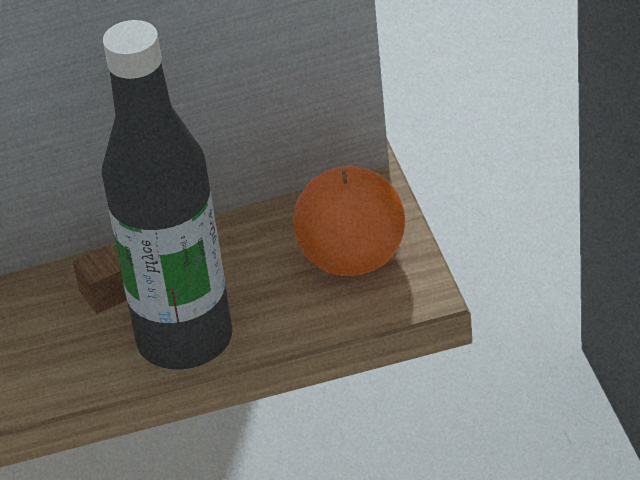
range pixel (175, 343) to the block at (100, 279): 7 centimeters
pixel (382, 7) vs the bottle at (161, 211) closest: the bottle at (161, 211)
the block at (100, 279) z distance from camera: 139 centimeters
